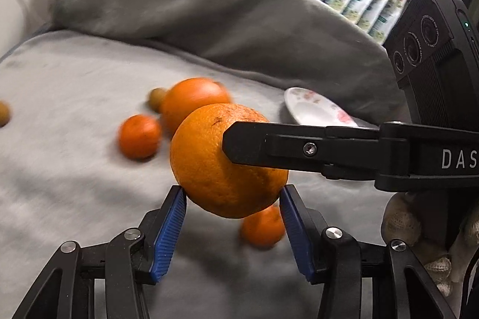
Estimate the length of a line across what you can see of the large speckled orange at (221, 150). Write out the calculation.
Real size: about 6.6 cm
Opposite edges: (203, 106), (248, 216)
Size in the image = sqrt((248 - 203)^2 + (216 - 106)^2) = 119 px
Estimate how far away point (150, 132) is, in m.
0.192
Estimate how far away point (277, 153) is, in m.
0.084
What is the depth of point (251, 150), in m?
0.095
